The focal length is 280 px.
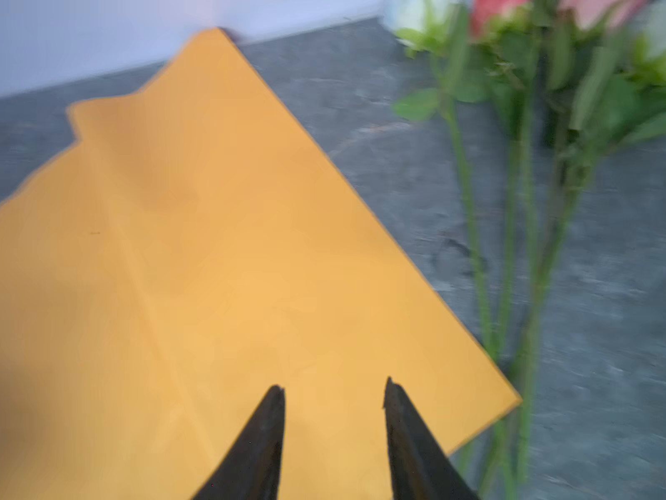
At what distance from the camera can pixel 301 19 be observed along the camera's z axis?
360mm

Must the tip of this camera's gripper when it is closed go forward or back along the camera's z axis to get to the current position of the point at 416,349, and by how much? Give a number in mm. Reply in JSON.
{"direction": "forward", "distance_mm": 152}

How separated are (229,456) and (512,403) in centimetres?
23.8

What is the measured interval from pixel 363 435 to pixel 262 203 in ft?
0.78

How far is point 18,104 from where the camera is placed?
0.49 meters

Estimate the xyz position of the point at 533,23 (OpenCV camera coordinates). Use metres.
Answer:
(0.194, -0.205, 0.264)

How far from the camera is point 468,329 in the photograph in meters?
0.24

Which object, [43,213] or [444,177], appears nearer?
[444,177]

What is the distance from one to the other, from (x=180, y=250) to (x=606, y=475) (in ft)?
1.38

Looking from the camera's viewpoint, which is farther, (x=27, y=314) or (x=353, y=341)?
(x=27, y=314)

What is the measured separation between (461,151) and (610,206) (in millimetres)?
129

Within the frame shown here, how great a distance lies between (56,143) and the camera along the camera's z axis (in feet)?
1.43

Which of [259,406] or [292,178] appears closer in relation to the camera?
[259,406]

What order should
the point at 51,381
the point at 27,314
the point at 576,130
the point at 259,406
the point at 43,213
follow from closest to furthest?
the point at 259,406, the point at 576,130, the point at 51,381, the point at 27,314, the point at 43,213

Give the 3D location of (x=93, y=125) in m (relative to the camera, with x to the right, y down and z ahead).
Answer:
(-0.366, -0.178, 0.421)

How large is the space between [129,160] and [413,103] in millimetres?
380

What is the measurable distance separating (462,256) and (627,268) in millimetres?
123

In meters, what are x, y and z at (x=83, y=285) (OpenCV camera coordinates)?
(-0.315, 0.041, 0.354)

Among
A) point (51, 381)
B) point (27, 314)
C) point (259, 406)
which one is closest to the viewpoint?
point (259, 406)

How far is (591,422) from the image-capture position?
0.689 feet

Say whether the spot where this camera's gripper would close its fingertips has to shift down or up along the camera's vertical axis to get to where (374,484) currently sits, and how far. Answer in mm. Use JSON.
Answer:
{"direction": "down", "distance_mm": 130}

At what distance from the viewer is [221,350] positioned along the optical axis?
0.29 metres

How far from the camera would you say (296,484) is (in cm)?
24.6

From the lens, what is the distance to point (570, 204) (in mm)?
244

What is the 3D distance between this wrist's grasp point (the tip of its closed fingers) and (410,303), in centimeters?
17.7

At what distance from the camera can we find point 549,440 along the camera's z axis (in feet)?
0.70

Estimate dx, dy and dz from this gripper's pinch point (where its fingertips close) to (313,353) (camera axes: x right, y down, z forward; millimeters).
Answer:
(-17, 43, 172)
